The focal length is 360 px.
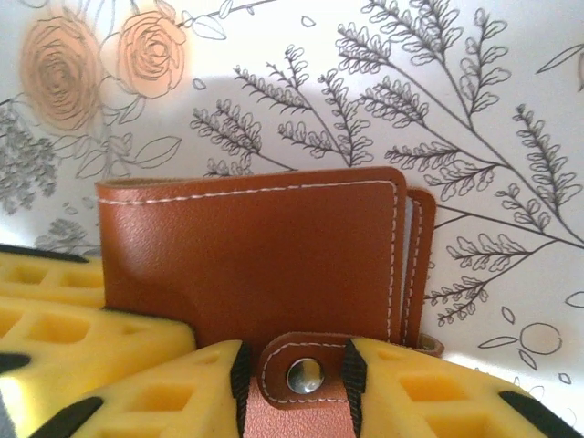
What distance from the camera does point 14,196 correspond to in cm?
14.9

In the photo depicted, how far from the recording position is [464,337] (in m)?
0.097

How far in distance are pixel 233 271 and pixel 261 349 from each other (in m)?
0.023

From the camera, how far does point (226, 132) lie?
0.109m

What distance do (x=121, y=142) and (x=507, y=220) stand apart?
0.122 m

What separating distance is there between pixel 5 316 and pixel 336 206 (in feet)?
0.245

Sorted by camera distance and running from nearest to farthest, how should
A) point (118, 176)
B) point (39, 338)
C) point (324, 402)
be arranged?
point (39, 338) → point (324, 402) → point (118, 176)

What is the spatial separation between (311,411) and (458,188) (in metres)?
0.072

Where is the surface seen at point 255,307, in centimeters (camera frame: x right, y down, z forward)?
(-1.0, 2.2, 8.9)

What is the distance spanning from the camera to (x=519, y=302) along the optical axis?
3.56 inches

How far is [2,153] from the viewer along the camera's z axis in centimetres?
14.6

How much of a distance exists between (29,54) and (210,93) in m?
0.079

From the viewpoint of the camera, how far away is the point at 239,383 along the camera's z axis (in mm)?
80

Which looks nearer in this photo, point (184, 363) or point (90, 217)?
point (184, 363)

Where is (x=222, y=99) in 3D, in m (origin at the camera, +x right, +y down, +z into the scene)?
(-0.022, -0.036, 0.108)

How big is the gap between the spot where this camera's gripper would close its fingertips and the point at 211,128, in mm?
71

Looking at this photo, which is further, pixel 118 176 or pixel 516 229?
pixel 118 176

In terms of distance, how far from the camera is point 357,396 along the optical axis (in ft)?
0.268

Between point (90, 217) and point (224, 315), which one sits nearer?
point (224, 315)

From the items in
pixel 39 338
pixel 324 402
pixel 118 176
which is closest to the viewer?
pixel 39 338

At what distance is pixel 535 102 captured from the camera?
0.266 ft

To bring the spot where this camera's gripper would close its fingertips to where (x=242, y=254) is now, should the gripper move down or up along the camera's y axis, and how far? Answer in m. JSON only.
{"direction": "up", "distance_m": 0.027}

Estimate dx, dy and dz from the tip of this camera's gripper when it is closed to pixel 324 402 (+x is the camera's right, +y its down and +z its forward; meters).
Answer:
(0.007, 0.013, 0.000)

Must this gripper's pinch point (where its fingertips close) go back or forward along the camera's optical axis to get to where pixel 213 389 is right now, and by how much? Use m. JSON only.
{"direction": "back", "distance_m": 0.028}

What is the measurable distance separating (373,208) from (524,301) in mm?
47

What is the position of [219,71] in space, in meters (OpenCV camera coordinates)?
(-0.023, -0.044, 0.106)

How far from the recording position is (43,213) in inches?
5.70
